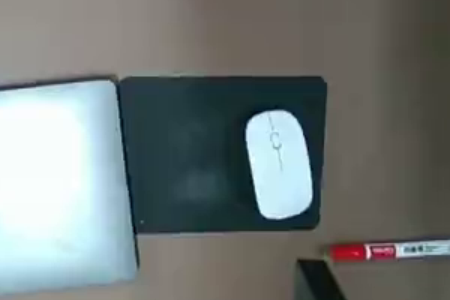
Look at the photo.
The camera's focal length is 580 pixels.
Question: How long do you think the mouse is, in cm?
Answer: Probably 11.1cm.

Question: How far should the jaws open to grab the mouse, in cm?
Answer: 5.6cm, roughly.

Question: depth of the mouse
Report lengths in cm.
Answer: Maybe 56.8cm.

